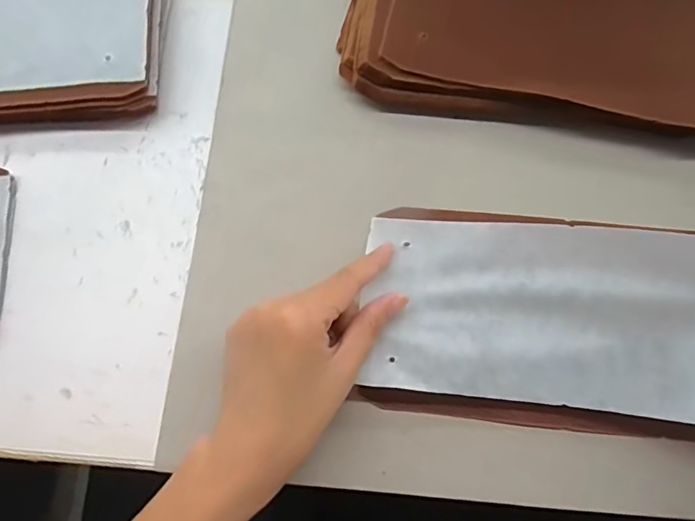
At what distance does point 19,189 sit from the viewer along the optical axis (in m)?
0.39

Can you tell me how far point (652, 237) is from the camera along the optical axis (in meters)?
0.29

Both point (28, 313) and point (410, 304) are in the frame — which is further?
point (28, 313)

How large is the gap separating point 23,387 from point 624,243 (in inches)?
15.10

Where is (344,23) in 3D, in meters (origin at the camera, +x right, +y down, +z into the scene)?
(-0.002, -0.175, 0.379)

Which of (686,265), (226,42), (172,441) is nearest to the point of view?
(686,265)

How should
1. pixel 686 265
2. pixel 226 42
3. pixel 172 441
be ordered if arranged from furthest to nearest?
pixel 226 42 → pixel 172 441 → pixel 686 265

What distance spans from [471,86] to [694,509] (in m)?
0.29

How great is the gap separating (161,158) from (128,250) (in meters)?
0.07

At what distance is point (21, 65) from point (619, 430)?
0.47 m

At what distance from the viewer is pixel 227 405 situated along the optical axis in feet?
0.99

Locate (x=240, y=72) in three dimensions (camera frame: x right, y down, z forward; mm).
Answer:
(-78, -138, 385)

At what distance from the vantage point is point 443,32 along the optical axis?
1.143ft

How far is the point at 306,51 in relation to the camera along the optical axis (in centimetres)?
38.0

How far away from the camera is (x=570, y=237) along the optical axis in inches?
12.11

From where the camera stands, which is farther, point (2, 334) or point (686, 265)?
point (2, 334)

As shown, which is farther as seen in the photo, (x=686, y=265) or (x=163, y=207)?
(x=163, y=207)

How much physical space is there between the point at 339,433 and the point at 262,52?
271 millimetres

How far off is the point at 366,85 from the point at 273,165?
86 millimetres

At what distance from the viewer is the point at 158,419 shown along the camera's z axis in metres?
0.35

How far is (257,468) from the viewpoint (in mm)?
283

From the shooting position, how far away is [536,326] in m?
0.31

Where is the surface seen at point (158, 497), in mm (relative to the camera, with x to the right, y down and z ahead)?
(-105, 133, 316)
